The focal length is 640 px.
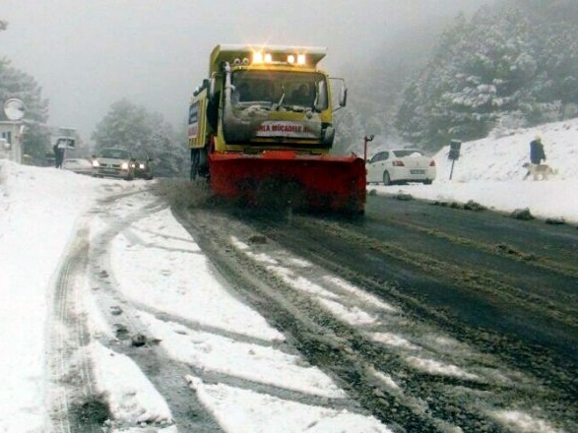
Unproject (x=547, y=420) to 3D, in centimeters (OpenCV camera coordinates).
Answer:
(114, 90, 288)

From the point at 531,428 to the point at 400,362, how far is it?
0.88 metres

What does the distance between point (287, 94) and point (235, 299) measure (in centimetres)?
840

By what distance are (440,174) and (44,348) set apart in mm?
43390

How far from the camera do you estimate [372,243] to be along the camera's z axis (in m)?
7.86

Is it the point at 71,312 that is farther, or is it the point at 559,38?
the point at 559,38

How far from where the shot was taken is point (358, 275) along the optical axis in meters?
5.89

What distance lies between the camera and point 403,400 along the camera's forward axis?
306 centimetres

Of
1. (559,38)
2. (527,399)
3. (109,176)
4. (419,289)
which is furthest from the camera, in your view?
(559,38)

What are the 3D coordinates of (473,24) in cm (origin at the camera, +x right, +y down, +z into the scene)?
(2176, -2283, 7694)

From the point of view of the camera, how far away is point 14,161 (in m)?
20.0

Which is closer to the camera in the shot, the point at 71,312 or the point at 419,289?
the point at 71,312

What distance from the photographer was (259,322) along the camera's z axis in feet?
14.0

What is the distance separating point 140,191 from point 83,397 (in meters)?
13.9

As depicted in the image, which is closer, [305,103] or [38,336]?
[38,336]

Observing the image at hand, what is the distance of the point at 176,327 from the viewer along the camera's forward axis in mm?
4098

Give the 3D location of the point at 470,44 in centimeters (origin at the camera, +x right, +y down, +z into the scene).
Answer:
(1873, -1782, 6729)

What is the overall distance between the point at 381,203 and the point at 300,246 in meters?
7.78

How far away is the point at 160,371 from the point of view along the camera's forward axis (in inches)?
131

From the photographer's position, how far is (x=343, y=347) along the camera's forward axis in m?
3.80

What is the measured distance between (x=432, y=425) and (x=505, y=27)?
221ft

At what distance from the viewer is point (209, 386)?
316 centimetres

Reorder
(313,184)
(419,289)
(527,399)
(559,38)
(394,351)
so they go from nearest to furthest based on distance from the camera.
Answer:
(527,399), (394,351), (419,289), (313,184), (559,38)
